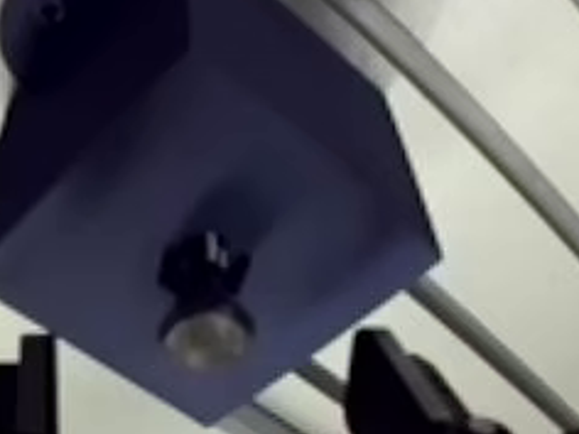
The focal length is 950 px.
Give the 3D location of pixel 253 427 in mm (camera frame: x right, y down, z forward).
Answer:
(-11, 74, 327)

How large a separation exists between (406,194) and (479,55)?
6.4 cm

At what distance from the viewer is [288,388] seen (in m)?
0.327

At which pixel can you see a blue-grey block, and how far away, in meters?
[234,140], 0.179 meters

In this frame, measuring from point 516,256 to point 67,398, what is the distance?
156 millimetres

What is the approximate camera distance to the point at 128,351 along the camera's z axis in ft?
0.688

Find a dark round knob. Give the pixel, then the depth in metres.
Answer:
[50,3], 0.221 metres

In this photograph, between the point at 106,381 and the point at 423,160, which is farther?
the point at 106,381

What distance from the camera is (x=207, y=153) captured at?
7.11 inches

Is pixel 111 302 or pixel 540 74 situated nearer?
pixel 111 302

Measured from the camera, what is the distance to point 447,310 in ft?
1.051

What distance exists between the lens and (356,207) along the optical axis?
0.192 metres

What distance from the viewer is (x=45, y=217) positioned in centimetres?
18.5

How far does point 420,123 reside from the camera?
265 mm

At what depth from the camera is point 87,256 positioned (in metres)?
0.192

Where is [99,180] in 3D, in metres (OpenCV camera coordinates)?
(-0.037, -0.007, 0.181)

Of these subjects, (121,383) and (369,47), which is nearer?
(369,47)

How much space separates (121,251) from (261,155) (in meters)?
0.036

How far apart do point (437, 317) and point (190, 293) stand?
15.0cm
